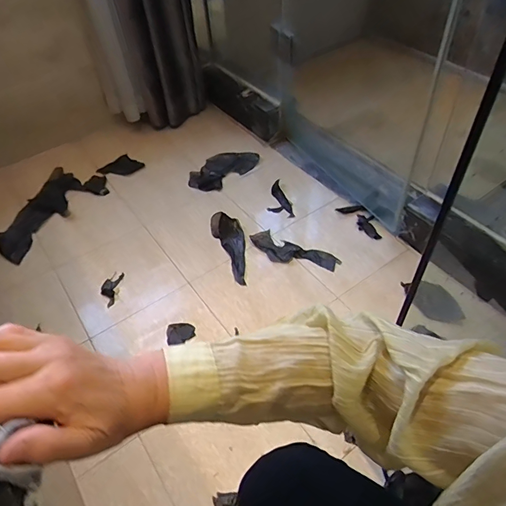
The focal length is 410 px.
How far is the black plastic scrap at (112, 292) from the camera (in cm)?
111.2
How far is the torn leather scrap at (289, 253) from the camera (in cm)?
117.6
